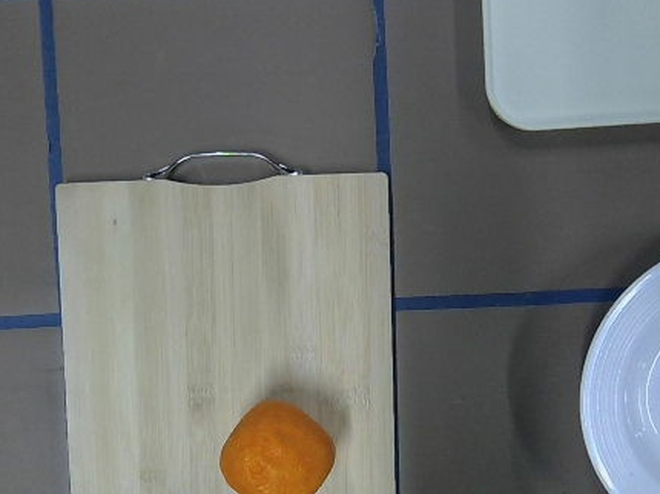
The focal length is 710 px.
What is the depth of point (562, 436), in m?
0.527
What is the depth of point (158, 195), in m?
0.517
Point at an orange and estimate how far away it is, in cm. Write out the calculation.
Pixel: (278, 454)
Endpoints: (236, 425), (316, 489)
Size in the image = √((316 - 236)² + (489 - 425)²) = 102 px
Real size ≈ 6.9 cm
Distance = focal length × real size / size in the image = 710 × 6.9 / 102 = 48.0 cm
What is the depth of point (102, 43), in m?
0.515
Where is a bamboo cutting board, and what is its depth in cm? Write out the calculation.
Pixel: (217, 298)
Endpoints: (67, 407), (391, 398)
Size in the image = √((391 - 67)² + (407 - 398)²) = 324 px
Real size ≈ 24.2 cm
Distance = focal length × real size / size in the image = 710 × 24.2 / 324 = 53.0 cm
